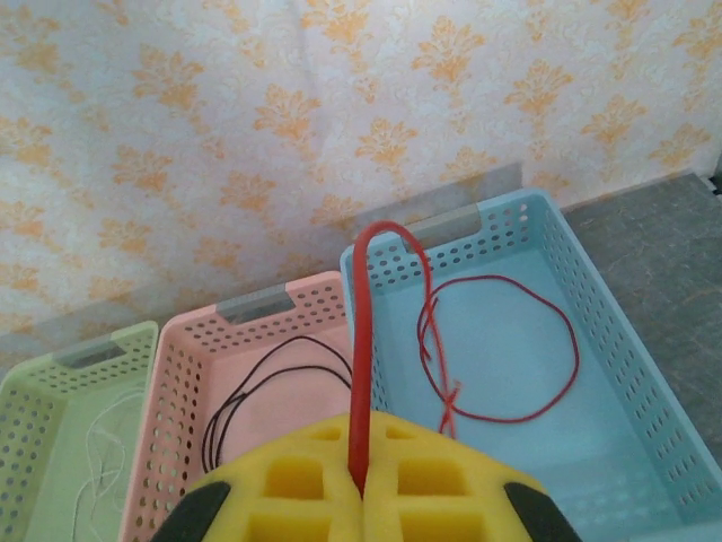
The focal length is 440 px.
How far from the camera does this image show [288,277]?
0.536 meters

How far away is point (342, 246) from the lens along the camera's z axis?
19.96 inches

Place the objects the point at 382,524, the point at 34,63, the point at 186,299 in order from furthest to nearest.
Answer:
the point at 186,299 > the point at 34,63 > the point at 382,524

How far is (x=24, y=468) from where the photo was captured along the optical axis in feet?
1.602

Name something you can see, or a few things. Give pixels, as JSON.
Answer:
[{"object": "thin red cable", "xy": [361, 363]}, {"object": "pale cable", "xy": [99, 456]}]

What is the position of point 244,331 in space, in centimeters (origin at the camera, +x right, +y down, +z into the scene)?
(-13.4, 7.1, 48.6)

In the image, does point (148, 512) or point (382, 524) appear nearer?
point (382, 524)

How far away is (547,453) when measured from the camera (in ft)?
1.179

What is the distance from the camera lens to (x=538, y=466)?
14.02 inches

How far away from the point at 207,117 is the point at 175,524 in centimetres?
36.8

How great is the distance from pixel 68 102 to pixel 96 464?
38.7 cm

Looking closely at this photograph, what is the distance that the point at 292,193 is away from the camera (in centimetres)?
44.2

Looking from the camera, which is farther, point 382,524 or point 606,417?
point 606,417

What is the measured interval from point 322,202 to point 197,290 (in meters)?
0.200

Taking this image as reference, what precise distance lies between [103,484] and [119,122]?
381 mm

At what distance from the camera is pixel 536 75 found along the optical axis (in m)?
0.376

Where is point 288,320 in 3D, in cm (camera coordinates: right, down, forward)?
(-8.4, 5.7, 47.8)

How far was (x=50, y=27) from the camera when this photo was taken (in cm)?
30.3
